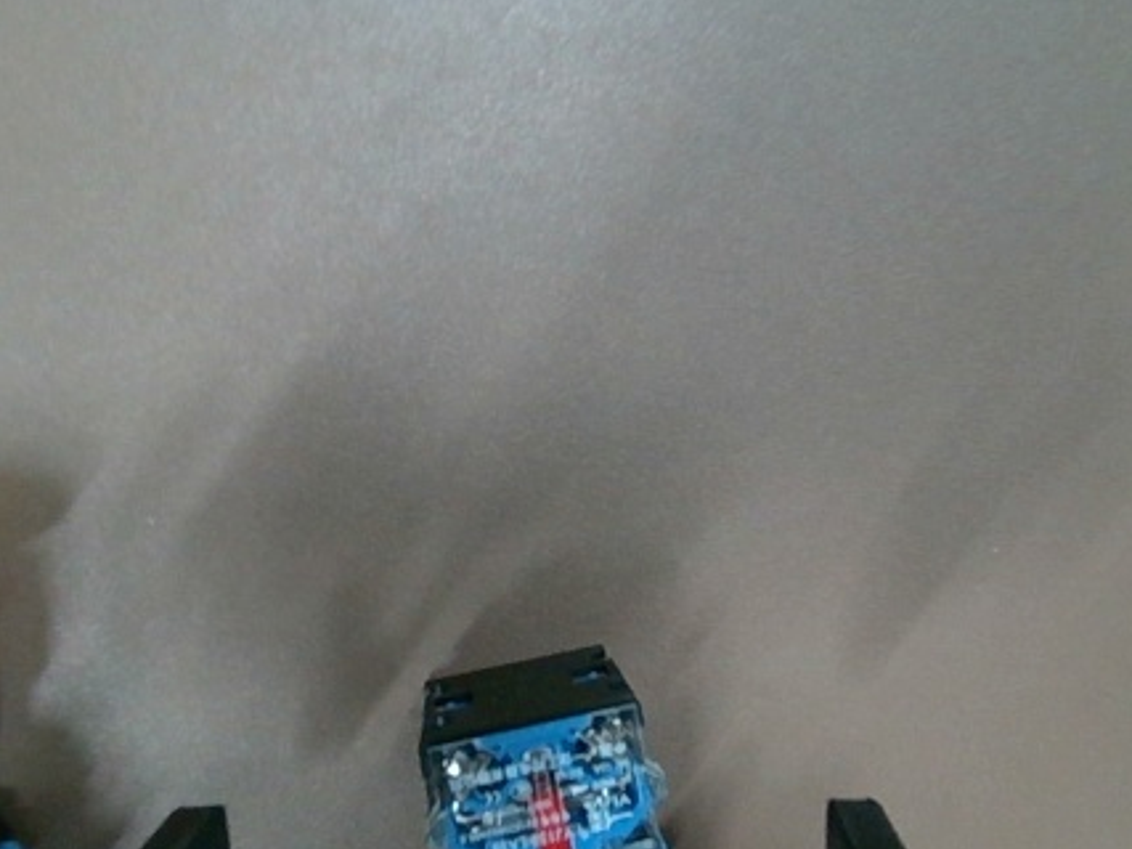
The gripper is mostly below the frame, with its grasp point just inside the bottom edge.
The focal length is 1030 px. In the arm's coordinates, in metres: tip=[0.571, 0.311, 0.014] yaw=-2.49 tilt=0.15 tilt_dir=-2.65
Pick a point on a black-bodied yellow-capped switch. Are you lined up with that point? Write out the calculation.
Black-bodied yellow-capped switch: pixel (544, 837)
Going straight down, the gripper lands at: (529, 823)
Gap right in the image ≈ 0.001 m
Gap up in the image ≈ 0.002 m
Image right, in the arm's axes = (cos(yaw), sin(yaw)) = (cos(-2.49), sin(-2.49)) = (-0.795, -0.606)
Image up, in the arm's axes = (-sin(yaw), cos(yaw)) = (0.606, -0.795)
Move = gap right × image right + gap up × image up = 0.001 × (-0.795, -0.606) + 0.002 × (0.606, -0.795) = (0.000, -0.002) m
Target = tip + move = (0.571, 0.311) + (0.000, -0.002) = (0.571, 0.309) m
Length of the move = √(0.000² + (-0.002)²) = 0.002 m
Lined up (within 0.02 m)? 0.002 < 0.02, so yes
